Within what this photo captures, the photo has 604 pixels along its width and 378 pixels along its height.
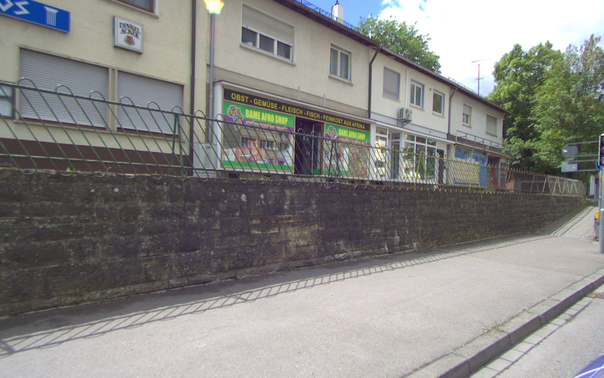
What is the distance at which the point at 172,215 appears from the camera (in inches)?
191

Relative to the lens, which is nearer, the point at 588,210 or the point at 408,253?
the point at 408,253

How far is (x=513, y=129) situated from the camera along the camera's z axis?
3370cm

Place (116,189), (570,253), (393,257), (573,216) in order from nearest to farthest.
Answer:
1. (116,189)
2. (393,257)
3. (570,253)
4. (573,216)

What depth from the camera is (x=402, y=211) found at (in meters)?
8.91

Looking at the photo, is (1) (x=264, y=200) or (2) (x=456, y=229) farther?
(2) (x=456, y=229)

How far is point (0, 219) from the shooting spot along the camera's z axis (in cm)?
359

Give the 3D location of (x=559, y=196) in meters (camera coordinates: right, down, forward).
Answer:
(13.13, 0.37, 19.49)

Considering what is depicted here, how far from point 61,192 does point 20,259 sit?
2.54 feet

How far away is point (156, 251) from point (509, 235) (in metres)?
12.3

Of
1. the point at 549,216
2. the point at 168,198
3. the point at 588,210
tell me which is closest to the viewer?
the point at 168,198

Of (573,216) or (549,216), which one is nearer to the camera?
(549,216)

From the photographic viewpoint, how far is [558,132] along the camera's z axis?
93.2ft

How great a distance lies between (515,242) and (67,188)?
11.7m

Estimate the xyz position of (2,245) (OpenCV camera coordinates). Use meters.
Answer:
(-3.01, 0.54, 3.55)

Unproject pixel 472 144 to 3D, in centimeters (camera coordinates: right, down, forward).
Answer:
(1096, -275, 2443)

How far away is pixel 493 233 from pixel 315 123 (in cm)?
745

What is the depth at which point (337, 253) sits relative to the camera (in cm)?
701

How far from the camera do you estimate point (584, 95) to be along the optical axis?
24253 mm

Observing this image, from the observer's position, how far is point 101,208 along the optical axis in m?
4.24

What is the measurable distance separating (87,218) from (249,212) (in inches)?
90.8

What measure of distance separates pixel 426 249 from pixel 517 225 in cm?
738

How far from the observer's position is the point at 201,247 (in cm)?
508
